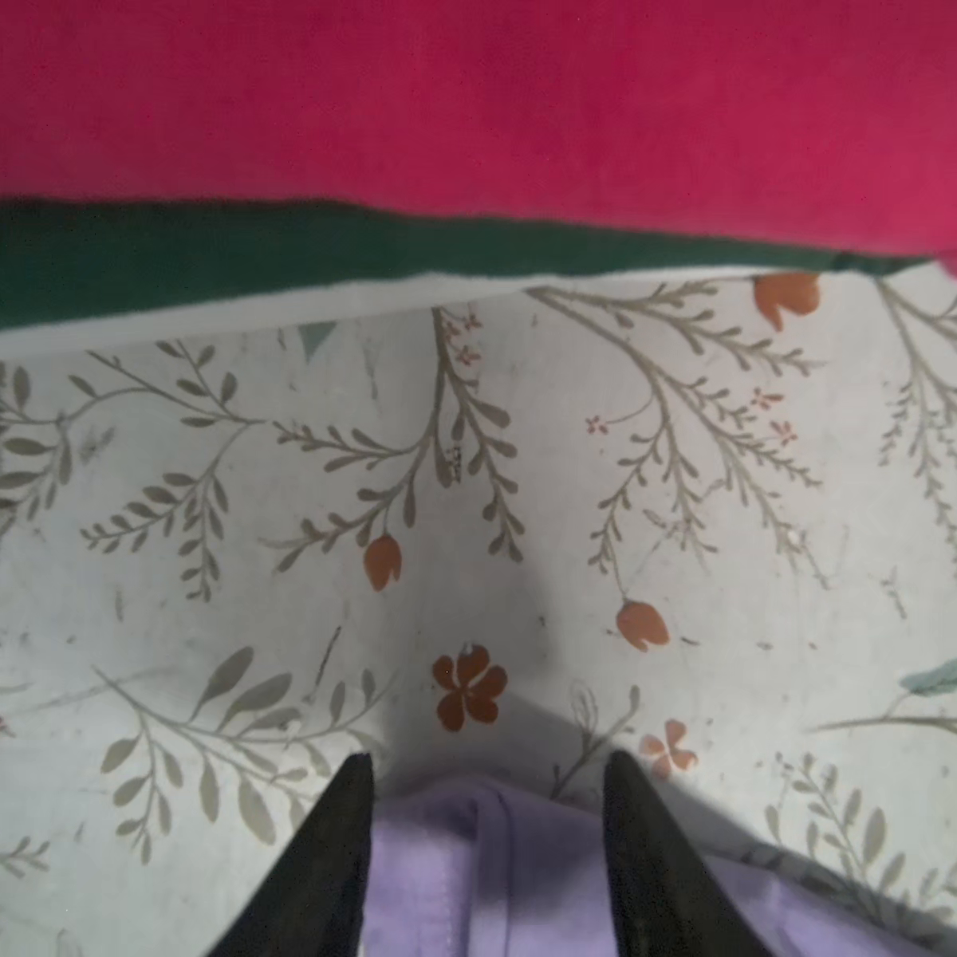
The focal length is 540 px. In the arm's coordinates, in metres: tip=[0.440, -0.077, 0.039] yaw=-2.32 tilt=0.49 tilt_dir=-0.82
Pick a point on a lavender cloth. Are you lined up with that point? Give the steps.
Lavender cloth: pixel (471, 905)
Spot straight below the gripper: (476, 734)
Error right in the picture: about -0.001 m
Error up in the picture: about -0.027 m
Picture right, in the arm's axes = (cos(yaw), sin(yaw)) = (cos(-2.32), sin(-2.32)) = (-0.681, -0.732)
Picture up, in the arm's axes = (-sin(yaw), cos(yaw)) = (0.732, -0.681)
Move = error right * picture right + error up * picture up = -0.001 * (-0.681, -0.732) + (-0.027) * (0.732, -0.681) = (-0.019, 0.019) m
Goal = tip + move = (0.440, -0.077) + (-0.019, 0.019) = (0.421, -0.058) m
Length of the move = sqrt((-0.019)^2 + 0.019^2) = 0.027 m
Lined up (within 0.02 m)? 0.027 >= 0.02, so no
